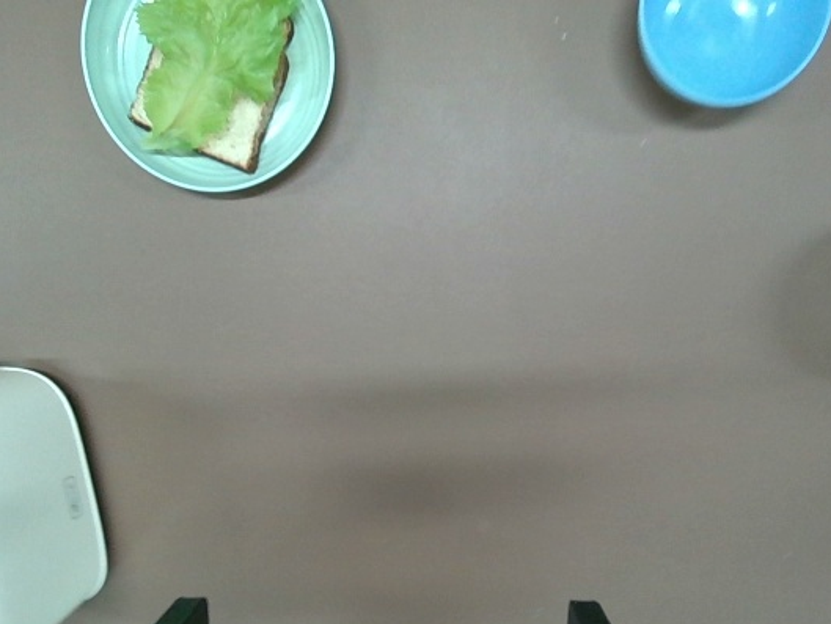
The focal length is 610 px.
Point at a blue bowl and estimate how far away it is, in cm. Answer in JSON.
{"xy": [718, 54], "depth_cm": 46.8}
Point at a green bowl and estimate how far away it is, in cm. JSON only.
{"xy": [115, 47], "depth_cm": 48.2}
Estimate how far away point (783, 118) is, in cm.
48.3
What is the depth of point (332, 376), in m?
0.54
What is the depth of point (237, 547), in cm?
58.4
